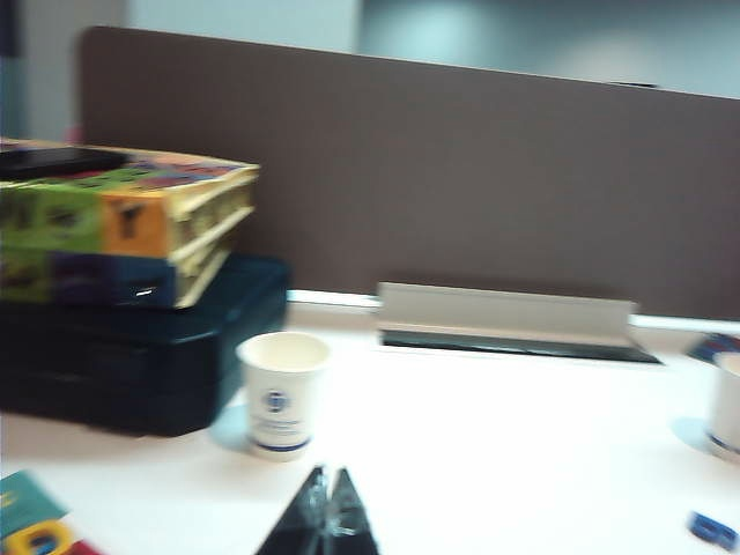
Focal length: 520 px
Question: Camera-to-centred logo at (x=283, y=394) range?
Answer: ~39.7 centimeters

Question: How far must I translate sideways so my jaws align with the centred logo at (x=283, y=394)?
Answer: 6.6 centimeters left

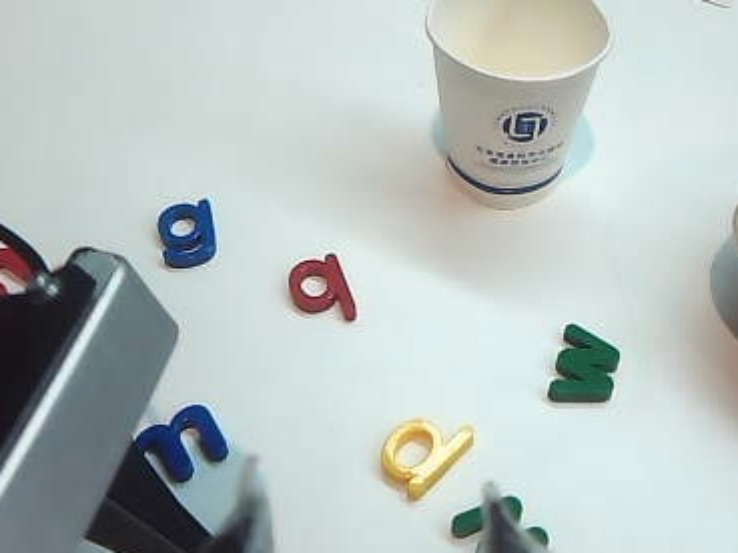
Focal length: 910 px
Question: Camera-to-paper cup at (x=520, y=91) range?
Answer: ~34.8 centimeters

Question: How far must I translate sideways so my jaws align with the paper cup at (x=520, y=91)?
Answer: 2.8 centimeters right

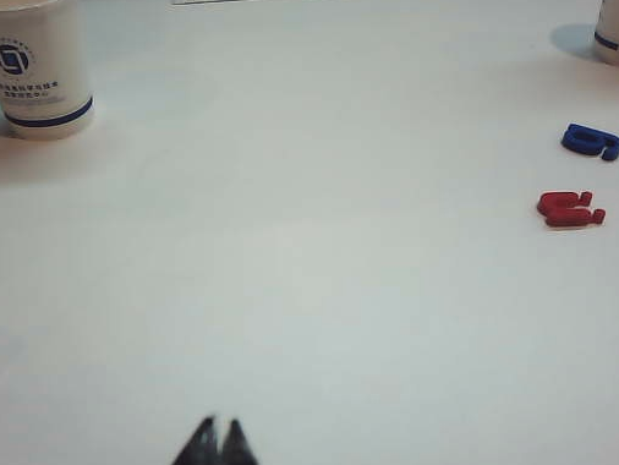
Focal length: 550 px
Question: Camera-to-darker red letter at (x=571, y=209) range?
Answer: ~28.3 centimeters

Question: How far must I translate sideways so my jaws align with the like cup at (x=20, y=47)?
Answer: 13.2 centimeters left

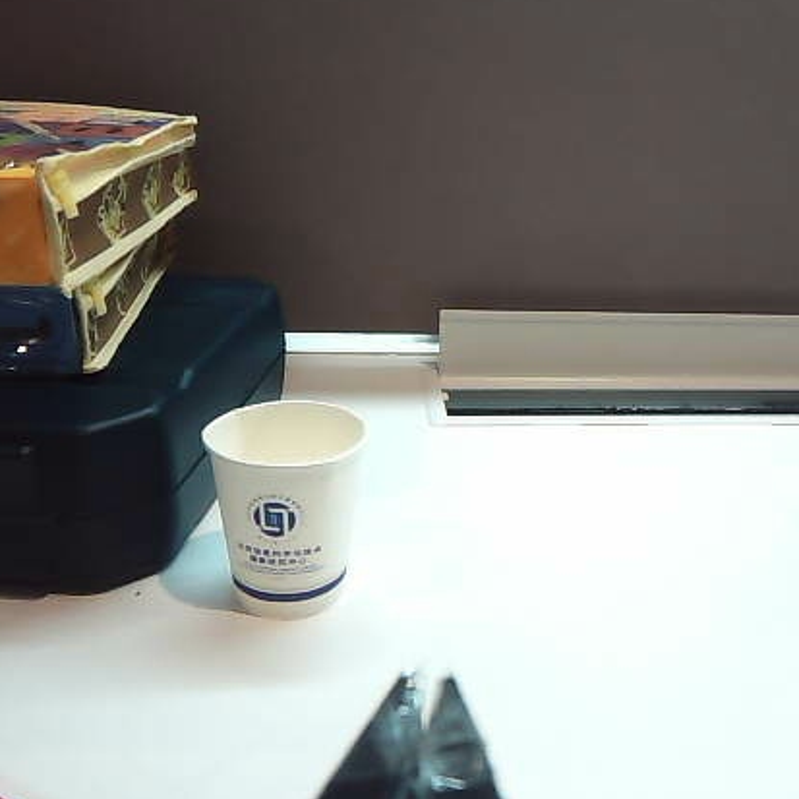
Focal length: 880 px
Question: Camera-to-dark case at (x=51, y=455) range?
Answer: ~39.8 centimeters

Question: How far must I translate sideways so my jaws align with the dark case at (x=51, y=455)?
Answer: 20.0 centimeters left

